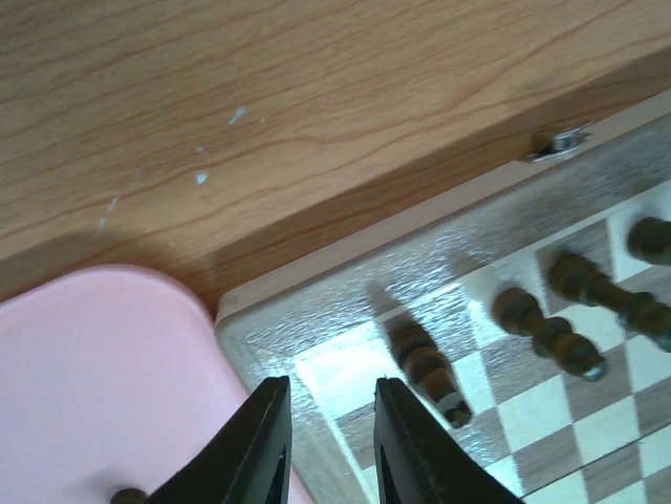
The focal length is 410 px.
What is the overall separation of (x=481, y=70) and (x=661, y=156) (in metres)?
0.071

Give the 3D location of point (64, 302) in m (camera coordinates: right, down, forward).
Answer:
(-0.094, 0.017, 0.143)

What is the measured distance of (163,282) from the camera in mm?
137

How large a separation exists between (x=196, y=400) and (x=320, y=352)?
6.0 cm

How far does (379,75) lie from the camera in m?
0.142

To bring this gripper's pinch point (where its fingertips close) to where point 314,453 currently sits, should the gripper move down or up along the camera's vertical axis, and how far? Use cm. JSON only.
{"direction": "down", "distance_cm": 4.2}

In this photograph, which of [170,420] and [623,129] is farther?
[170,420]

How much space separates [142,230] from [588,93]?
0.177 meters

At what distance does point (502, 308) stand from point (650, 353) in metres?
0.086

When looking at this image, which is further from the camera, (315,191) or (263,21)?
(315,191)

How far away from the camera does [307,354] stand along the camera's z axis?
5.64 inches

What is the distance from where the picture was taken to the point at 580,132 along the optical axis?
158 mm

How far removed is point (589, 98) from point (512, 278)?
0.080 metres

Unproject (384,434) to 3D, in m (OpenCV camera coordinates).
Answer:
(0.011, 0.037, 0.083)

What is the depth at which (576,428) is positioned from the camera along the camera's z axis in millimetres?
182

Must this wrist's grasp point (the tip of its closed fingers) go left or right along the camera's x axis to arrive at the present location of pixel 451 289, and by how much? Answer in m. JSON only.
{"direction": "right", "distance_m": 0.042}

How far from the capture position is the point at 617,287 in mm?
134

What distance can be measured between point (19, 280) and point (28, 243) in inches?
0.57

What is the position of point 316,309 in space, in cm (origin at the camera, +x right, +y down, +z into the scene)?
(-0.5, 1.8, 13.8)

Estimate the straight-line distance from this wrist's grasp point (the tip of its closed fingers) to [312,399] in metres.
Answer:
0.058

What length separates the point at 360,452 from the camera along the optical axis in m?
0.162

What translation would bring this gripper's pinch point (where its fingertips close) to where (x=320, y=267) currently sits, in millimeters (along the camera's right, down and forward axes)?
(-5, -30, 48)

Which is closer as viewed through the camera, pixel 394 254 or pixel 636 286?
pixel 394 254

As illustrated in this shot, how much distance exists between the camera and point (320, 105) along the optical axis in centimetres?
14.2

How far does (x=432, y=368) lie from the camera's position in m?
0.130
